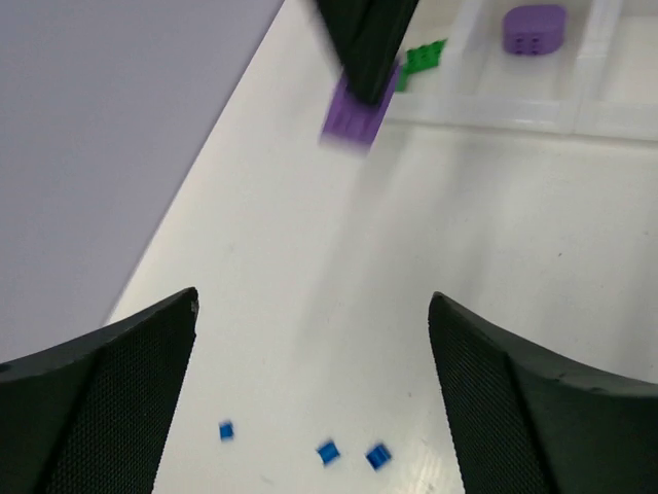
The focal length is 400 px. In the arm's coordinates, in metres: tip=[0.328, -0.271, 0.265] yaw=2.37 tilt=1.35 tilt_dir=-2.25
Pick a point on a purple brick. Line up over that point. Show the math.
Purple brick: pixel (533, 28)
Going straight down, the gripper lands at: (432, 384)
Error right in the image ≈ 0.148 m
Error up in the image ≈ 0.355 m
Image right, in the arm's axes = (cos(yaw), sin(yaw)) = (cos(2.37), sin(2.37)) = (-0.717, 0.697)
Image up, in the arm's axes = (-sin(yaw), cos(yaw)) = (-0.697, -0.717)
Move = error right × image right + error up × image up = 0.148 × (-0.717, 0.697) + 0.355 × (-0.697, -0.717) = (-0.354, -0.151) m
Goal = tip + move = (0.328, -0.271) + (-0.354, -0.151) = (-0.026, -0.422) m
Distance to move = √((-0.354)² + (-0.151)²) = 0.385 m
Lined up before the move (within 0.02 m)? 0.385 ≥ 0.02, so no
